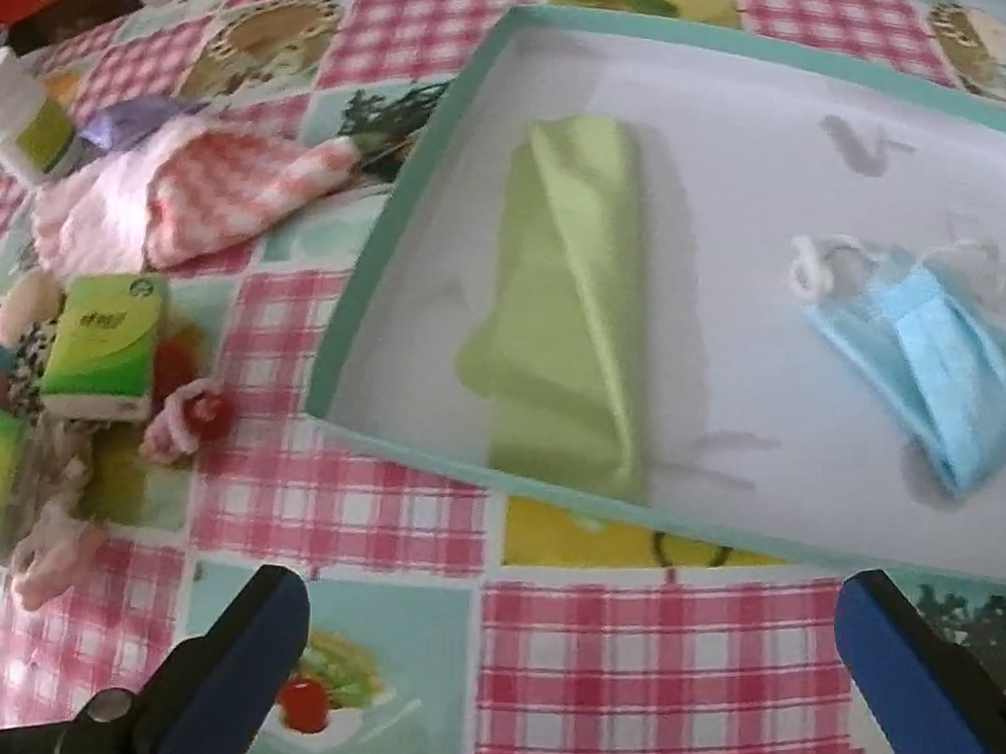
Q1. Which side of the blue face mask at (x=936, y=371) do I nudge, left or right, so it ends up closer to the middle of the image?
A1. right

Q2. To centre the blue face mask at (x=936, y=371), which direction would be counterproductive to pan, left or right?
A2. left

